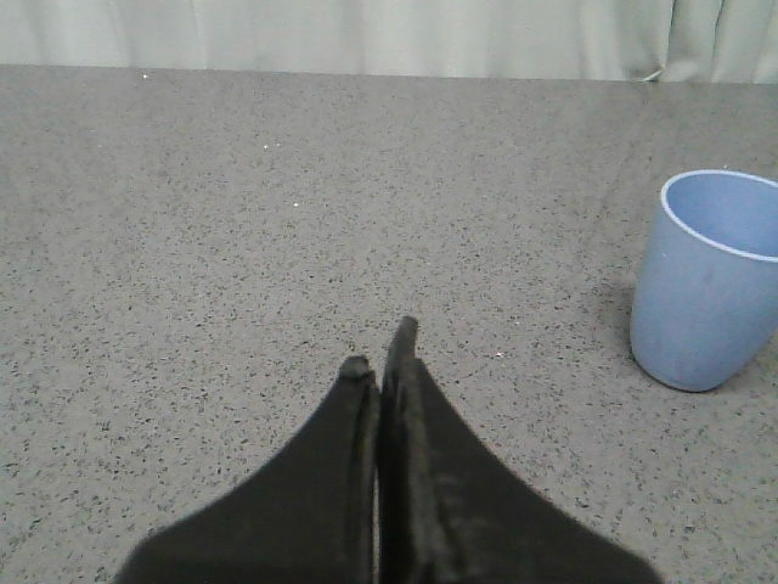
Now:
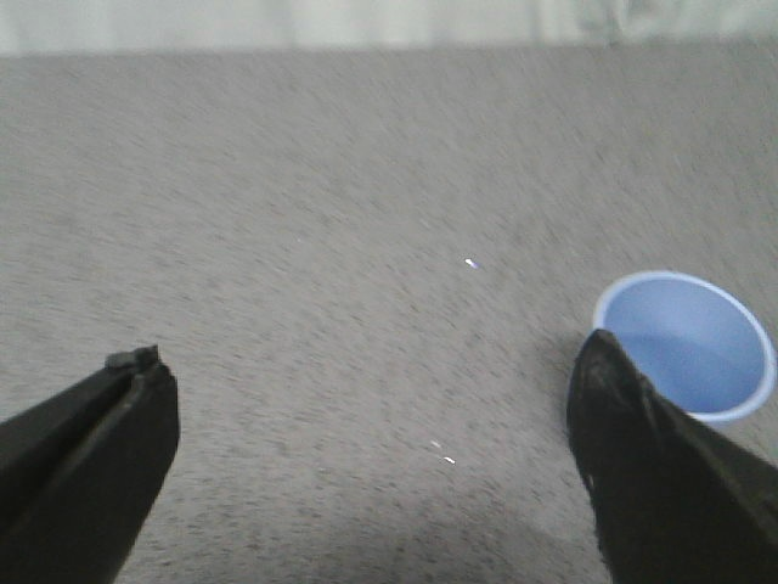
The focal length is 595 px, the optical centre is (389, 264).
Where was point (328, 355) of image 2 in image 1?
[395, 284]
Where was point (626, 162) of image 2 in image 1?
[674, 163]
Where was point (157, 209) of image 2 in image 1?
[240, 173]
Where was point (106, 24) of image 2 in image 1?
[205, 44]
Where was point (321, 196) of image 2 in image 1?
[389, 172]
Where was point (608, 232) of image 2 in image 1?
hidden
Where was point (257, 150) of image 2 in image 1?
[331, 138]
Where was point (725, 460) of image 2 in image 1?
on the gripper
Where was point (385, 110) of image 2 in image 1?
[447, 117]
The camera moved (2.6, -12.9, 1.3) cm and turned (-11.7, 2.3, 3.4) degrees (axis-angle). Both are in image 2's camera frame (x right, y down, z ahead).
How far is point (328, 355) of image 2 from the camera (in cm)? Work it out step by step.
Match in image 1: (395, 284)
Lens distortion: small
With the camera's turn undone = (395, 284) rotated by (11.7, -2.3, -3.4) degrees = (368, 162)
Parallax in y = 162 - 355 = -193 px
Pixels from centre = 162 - 264 = -102 px
Depth = (focal length * move down - pixels from centre * move ahead) / parallax = (595 * (-12.9) - (-102) * 1.3) / (-193) = (-7675.5 - (-132.6)) / (-193) = -7542.9 / (-193) = 39.1 cm
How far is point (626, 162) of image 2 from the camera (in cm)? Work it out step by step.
Match in image 1: (674, 163)
Lens distortion: small
With the camera's turn undone = (674, 163) rotated by (11.7, -2.3, -3.4) degrees = (651, 18)
Parallax in y = 18 - 162 = -144 px
Pixels from centre = 18 - 264 = -246 px
Depth = (focal length * move down - pixels from centre * move ahead) / parallax = (595 * (-12.9) - (-246) * 1.3) / (-144) = (-7675.5 - (-319.8)) / (-144) = -7355.7 / (-144) = 51.1 cm
